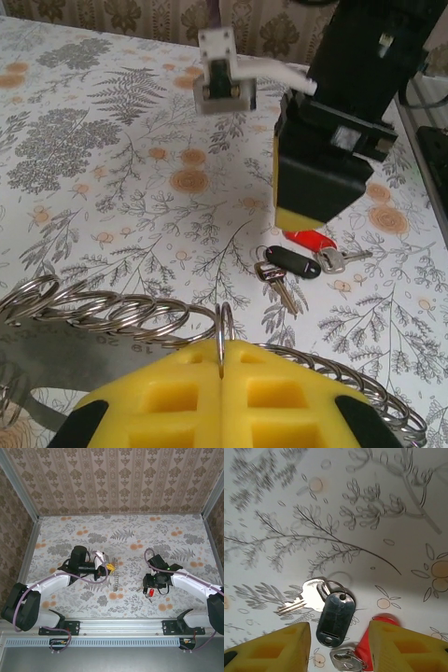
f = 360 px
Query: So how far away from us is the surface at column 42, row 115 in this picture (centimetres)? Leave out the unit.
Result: 42.5
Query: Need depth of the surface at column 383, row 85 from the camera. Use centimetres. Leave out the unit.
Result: 21.4
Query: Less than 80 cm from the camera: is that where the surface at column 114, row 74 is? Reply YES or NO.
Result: YES
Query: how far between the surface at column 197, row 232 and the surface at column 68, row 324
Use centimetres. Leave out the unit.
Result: 22.6
